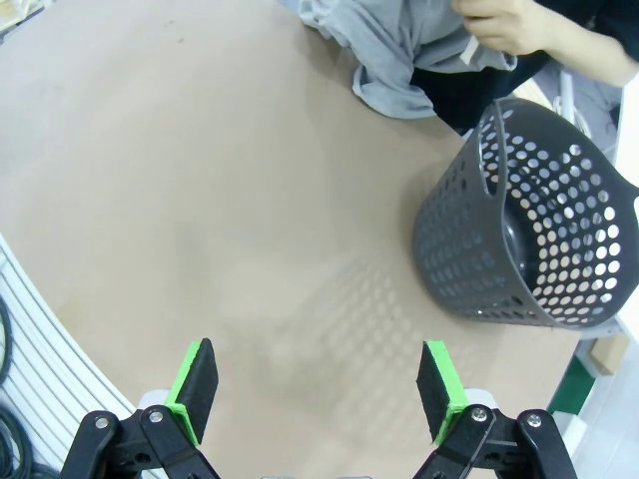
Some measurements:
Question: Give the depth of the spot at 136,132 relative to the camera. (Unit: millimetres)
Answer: It's about 440 millimetres away.

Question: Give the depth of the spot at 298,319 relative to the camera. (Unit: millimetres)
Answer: It's about 421 millimetres away.

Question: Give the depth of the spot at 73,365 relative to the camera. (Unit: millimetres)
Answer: It's about 354 millimetres away.

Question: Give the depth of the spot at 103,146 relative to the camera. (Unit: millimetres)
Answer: It's about 427 millimetres away.

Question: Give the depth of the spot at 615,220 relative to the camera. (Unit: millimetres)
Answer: It's about 330 millimetres away.

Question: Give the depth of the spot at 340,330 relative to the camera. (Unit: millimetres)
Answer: It's about 427 millimetres away.

